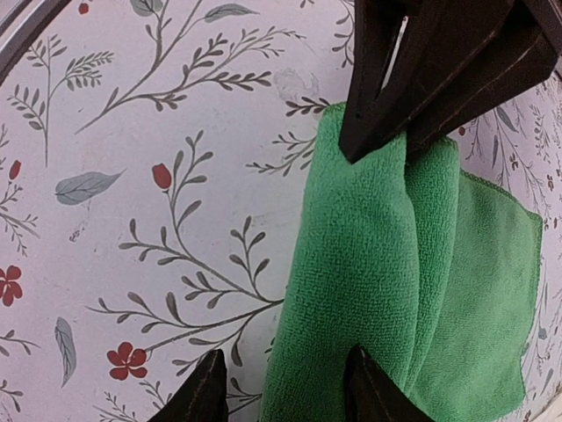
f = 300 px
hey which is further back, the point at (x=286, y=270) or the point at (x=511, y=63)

the point at (x=286, y=270)

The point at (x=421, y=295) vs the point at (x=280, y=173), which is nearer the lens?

the point at (x=421, y=295)

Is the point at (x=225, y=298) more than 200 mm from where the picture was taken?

no

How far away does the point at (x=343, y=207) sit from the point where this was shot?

approx. 96 mm

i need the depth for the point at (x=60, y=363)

approx. 90 mm

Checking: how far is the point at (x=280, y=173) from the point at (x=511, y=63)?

approx. 97 mm

